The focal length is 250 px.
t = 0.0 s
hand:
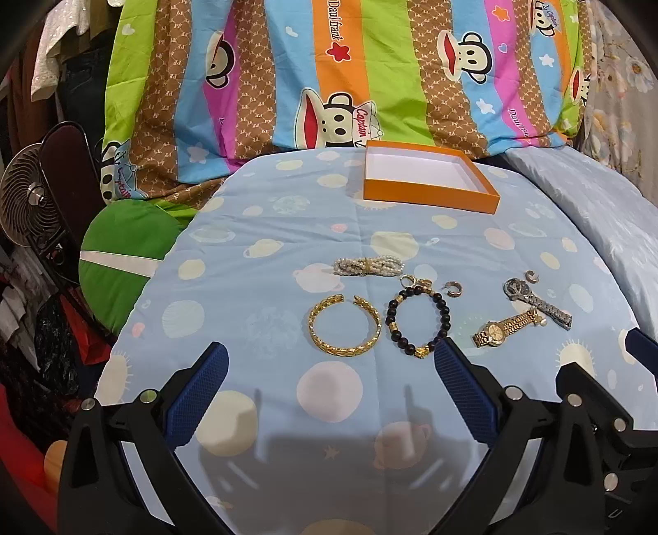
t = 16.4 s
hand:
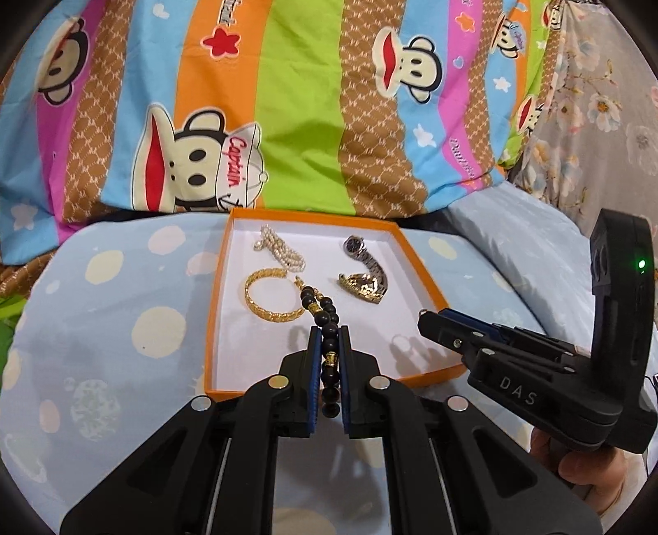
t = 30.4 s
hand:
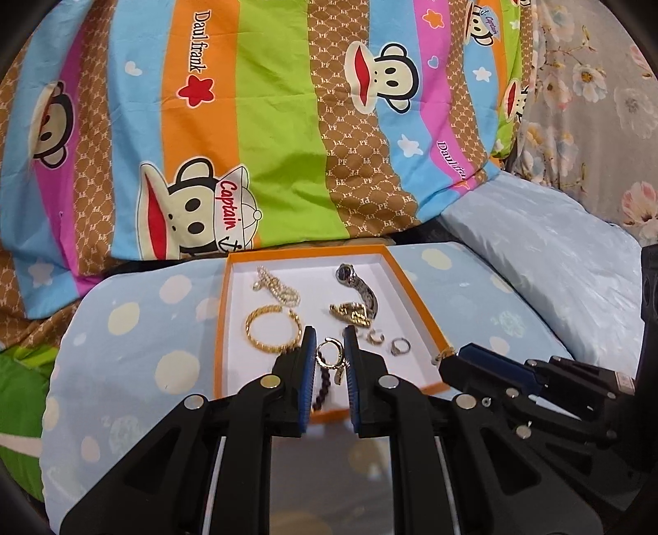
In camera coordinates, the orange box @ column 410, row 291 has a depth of 0.276m.
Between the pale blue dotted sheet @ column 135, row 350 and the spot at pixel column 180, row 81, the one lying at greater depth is the spot at pixel column 180, row 81.
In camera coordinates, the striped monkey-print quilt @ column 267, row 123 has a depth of 0.372m.
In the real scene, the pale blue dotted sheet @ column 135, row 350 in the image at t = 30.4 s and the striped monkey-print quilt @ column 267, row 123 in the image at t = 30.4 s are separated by 0.388m, point to point.
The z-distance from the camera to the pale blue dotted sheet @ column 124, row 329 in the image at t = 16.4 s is 0.154m.
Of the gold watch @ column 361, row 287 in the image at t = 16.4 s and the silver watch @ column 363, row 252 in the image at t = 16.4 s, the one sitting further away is the silver watch.
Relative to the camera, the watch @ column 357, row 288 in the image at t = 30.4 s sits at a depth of 0.304m.
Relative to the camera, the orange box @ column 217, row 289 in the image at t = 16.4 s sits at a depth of 0.186m.
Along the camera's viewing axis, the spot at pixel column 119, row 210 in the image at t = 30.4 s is 0.309m out.
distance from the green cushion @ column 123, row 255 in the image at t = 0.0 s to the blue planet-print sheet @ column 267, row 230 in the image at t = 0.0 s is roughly 0.338m
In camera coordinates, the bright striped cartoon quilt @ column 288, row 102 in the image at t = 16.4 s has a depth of 0.338m.
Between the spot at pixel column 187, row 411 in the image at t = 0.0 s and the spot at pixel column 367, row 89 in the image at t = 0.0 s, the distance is 0.683m.
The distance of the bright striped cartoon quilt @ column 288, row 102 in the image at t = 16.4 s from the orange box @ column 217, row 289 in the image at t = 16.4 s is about 0.317m.
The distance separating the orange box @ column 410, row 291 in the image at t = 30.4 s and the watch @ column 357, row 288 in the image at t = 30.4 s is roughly 0.064m.
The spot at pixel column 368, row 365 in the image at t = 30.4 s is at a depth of 0.088m.
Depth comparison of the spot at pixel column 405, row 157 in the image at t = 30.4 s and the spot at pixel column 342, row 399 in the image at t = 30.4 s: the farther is the spot at pixel column 405, row 157 in the image at t = 30.4 s.
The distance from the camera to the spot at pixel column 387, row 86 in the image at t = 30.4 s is 0.445m.
